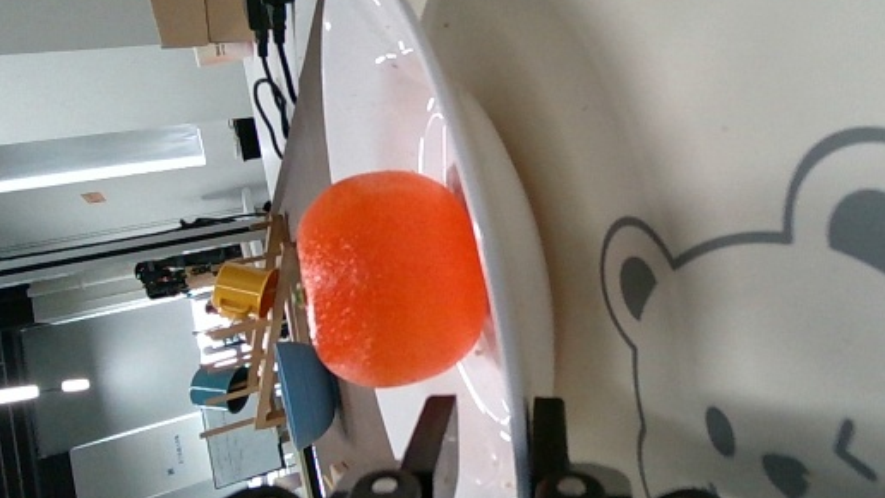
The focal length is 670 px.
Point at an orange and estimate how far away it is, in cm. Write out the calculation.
Pixel: (388, 253)
Endpoints: (370, 174), (414, 379)
Apparent size = √((414 − 370)² + (379 − 174)²) = 210 px
Real size ≈ 6.9 cm
Depth = focal length × real size / apparent size = 670 × 6.9 / 210 = 22.0 cm
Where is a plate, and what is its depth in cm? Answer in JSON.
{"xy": [395, 112], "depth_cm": 26.4}
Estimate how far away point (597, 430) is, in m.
0.197
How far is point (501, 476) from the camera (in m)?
0.234
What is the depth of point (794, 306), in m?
0.121
